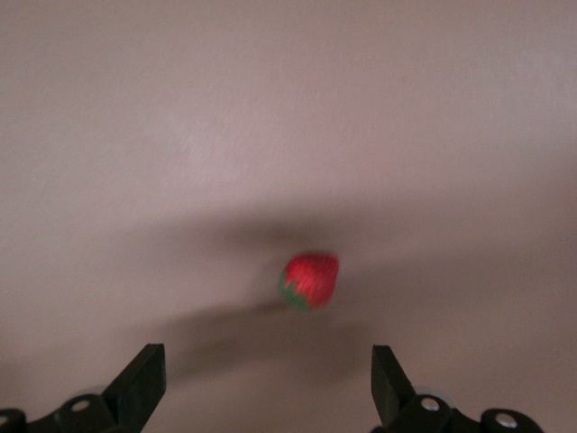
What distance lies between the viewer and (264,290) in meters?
0.217

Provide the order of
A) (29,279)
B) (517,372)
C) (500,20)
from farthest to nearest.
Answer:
(517,372) > (500,20) > (29,279)

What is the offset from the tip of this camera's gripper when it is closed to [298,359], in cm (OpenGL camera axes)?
(1.5, -2.7, -5.9)

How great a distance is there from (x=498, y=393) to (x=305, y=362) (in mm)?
140

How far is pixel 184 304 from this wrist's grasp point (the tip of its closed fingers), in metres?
0.073

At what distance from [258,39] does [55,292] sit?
0.191 m

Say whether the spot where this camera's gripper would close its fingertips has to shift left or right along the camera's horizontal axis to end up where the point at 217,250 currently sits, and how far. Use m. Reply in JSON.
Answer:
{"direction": "left", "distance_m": 0.034}

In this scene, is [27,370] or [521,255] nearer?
[27,370]

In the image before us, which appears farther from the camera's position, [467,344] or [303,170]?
[467,344]

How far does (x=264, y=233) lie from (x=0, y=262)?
0.498ft

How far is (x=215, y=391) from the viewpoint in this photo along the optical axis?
0.218 meters

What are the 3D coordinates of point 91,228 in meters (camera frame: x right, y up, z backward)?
(-0.117, -0.005, -0.203)

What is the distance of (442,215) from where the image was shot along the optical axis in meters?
0.227

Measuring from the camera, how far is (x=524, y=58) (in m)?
0.226

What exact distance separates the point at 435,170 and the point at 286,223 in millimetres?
102

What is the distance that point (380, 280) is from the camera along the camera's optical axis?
0.225m

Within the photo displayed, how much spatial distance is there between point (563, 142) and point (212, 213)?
237 mm

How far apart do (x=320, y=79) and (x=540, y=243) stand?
0.184 metres

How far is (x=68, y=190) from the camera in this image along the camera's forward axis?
0.200 meters

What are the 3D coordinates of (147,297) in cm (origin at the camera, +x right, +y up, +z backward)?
(-8.7, -4.6, -20.9)

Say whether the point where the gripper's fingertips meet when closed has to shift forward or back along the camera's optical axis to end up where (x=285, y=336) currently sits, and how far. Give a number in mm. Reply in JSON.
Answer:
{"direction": "forward", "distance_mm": 56}

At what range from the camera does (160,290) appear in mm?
210

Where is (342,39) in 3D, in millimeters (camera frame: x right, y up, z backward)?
(31, 110, -212)

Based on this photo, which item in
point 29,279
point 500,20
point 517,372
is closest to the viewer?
point 29,279

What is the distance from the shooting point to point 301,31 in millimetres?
209

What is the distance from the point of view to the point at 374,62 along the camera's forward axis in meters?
0.215
